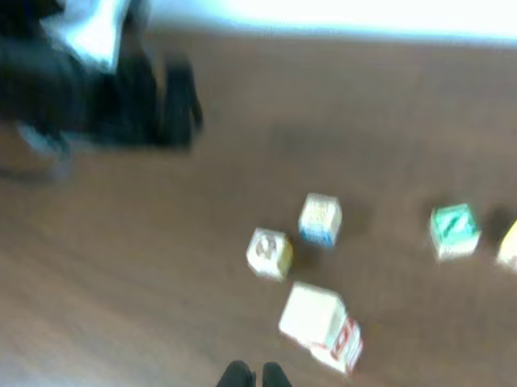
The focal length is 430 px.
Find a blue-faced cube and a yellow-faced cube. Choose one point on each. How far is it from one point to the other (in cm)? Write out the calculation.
Blue-faced cube: at (321, 218), depth ≈ 39.3 cm
Yellow-faced cube: at (269, 250), depth ≈ 39.6 cm
Offset across the image ≈ 5.7 cm
Depth offset = 39.6 - 39.3 = 0.3 cm
Straight-line distance = √(offset across the image² + depth offset²) = √(5.7² + 0.3²) = 5.7 cm
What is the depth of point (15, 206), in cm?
60.5
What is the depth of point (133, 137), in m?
0.300
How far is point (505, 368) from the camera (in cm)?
31.8
